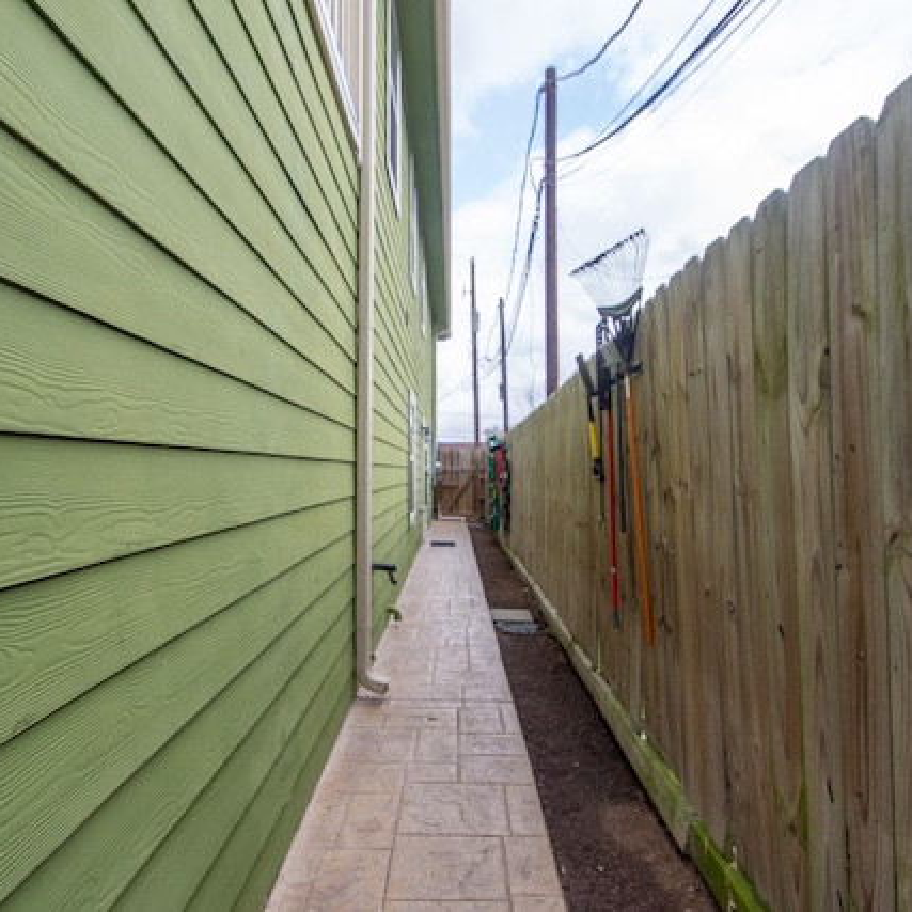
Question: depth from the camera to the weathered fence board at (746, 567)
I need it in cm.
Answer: 210 centimeters.

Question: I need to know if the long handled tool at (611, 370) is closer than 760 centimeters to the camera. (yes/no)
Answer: Yes.

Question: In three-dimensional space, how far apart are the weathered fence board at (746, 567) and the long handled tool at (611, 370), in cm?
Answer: 124 centimeters.

